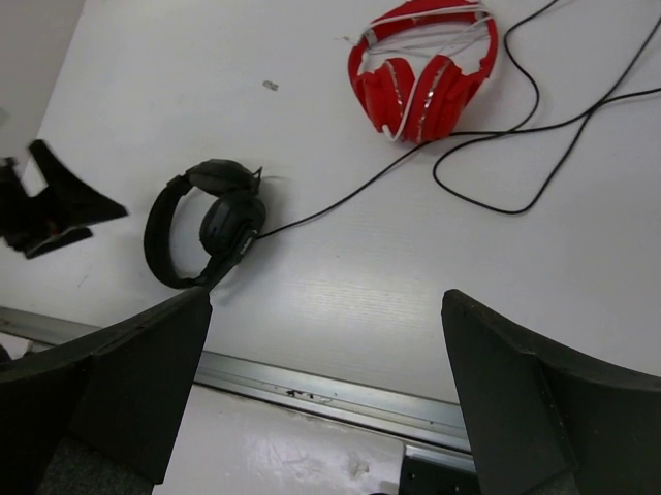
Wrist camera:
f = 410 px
### If the camera turned away from the dark earcup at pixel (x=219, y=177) by mistake, from which edge of the view would the dark earcup leave, left or right?
left

### Is pulling the red headphones to the left in the photo a way to move it away from the dark earcup?
no

